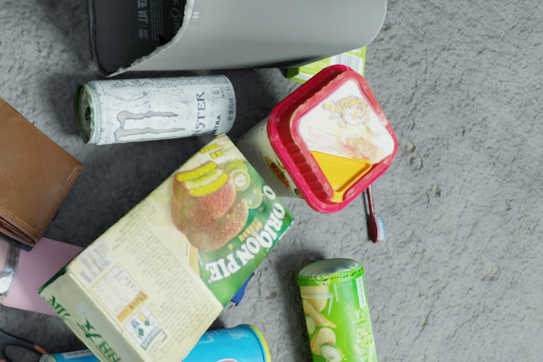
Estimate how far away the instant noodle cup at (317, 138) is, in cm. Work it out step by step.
Endpoints: (268, 184), (374, 95)
Actual size: about 13.7 cm
Apparent size = sqrt((374 - 268)^2 + (184 - 95)^2) = 138 px
Focal length: about 640 px
Depth = focal length * actual size / apparent size = 640 * 13.7 / 138 = 63.5 cm
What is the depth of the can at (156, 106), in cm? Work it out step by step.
Endpoints: (75, 113), (235, 107)
Actual size: about 15.2 cm
Apparent size = sqrt((235 - 75)^2 + (113 - 107)^2) = 160 px
Depth = focal length * actual size / apparent size = 640 * 15.2 / 160 = 60.8 cm
